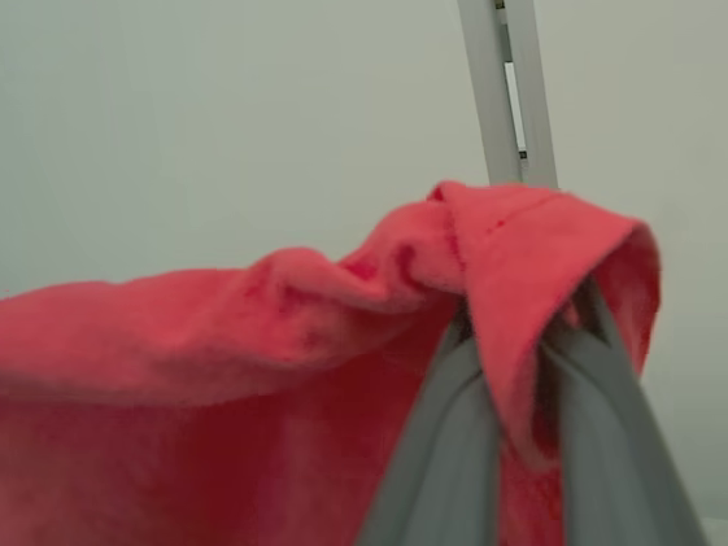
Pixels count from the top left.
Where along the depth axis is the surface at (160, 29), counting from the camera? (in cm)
84.7 cm.
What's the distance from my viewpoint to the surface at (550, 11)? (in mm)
605 mm.
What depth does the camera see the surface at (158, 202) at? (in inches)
38.2 in.
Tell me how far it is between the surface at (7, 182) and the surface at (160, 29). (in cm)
41.1 cm.
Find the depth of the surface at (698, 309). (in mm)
658 mm.
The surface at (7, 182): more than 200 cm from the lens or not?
No.
